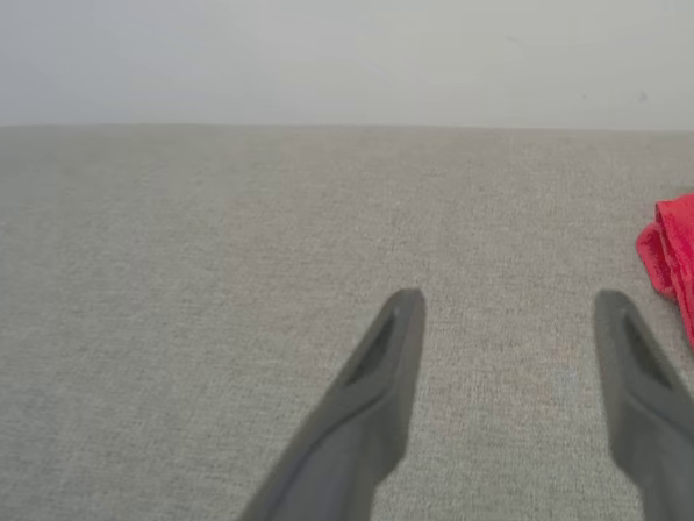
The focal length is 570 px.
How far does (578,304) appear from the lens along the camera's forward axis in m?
0.256

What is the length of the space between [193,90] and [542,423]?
24.96 inches

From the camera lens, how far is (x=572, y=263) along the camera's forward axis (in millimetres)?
276

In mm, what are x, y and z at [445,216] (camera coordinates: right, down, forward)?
(55, -24, 325)

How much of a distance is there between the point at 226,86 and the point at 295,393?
54.7 centimetres

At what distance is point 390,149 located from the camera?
1.351 ft

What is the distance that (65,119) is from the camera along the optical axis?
0.823m

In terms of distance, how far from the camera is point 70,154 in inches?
19.41

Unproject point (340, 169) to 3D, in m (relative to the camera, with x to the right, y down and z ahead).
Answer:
(-0.004, -0.060, 0.392)

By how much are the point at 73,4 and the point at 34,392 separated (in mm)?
579

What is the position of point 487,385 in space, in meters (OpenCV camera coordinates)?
(0.057, 0.052, 0.235)

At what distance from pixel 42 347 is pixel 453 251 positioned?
7.52 inches

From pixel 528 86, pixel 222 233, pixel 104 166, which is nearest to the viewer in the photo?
pixel 222 233

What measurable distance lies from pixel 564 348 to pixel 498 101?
1.460ft

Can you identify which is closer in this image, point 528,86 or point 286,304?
point 286,304

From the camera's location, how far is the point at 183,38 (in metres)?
0.696

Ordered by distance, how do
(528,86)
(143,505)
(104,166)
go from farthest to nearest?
(528,86) > (104,166) > (143,505)

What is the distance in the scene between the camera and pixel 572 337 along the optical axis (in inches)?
9.56

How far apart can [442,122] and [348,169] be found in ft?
0.994

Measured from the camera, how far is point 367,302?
0.281 meters

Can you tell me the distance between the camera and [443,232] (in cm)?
31.4

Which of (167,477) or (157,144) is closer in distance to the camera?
(167,477)

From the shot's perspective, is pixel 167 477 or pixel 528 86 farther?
pixel 528 86
